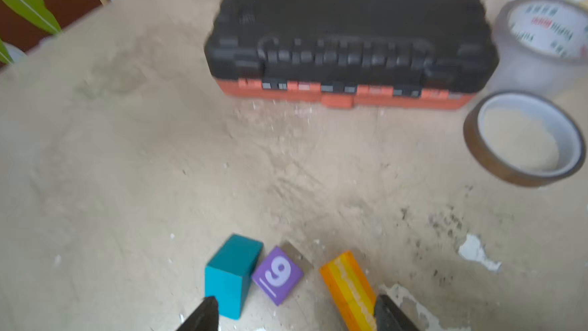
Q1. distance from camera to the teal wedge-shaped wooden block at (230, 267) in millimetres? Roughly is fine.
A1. It's about 165 millimeters away.

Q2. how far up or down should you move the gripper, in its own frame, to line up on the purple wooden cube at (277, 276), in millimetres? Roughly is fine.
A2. You'd move 49 millimeters down.

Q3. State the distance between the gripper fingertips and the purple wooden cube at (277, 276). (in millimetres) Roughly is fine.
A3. About 79 millimeters.

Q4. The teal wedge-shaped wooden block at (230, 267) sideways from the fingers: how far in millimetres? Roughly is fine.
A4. My estimate is 46 millimeters to the left.

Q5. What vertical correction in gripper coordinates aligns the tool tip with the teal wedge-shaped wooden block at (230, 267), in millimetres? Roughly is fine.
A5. Move 40 millimeters down.

